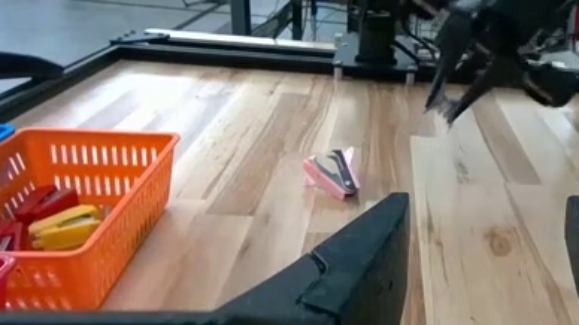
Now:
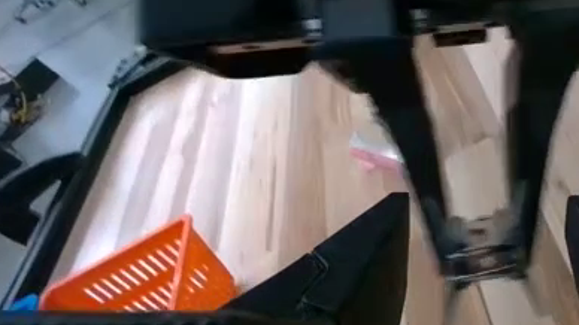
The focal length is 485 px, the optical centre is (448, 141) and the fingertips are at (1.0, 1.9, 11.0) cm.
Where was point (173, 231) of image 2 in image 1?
[157, 140]
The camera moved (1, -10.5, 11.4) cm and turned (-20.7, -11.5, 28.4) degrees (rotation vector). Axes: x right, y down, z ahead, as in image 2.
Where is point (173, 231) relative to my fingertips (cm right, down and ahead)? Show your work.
Match in image 1: (157, 140)
Lens distortion: small
Corrected for the turn = (157, 140) rotated by (20.7, 11.5, -28.4) degrees = (261, 83)
Shift in y = 83 - 231 = -148 px
Pixels from centre = 83 - 141 = -58 px
Depth = (focal length · move down - pixels from centre · move ahead) / shift = (485 · (-10.5) - (-58) · 11.4) / (-148) = (-5092.5 - (-661.2)) / (-148) = -4431.3 / (-148) = 29.9 cm
Right of the camera ≈ -17.1 cm
Down from the camera ≈ 5.6 cm
From the fingertips = (right, down, depth) - fingertips = (-17.1, 5.6, 29.9) - (1.0, 1.9, 11.0) = (-18.1, 3.7, 18.9) cm
Between the fingers? no
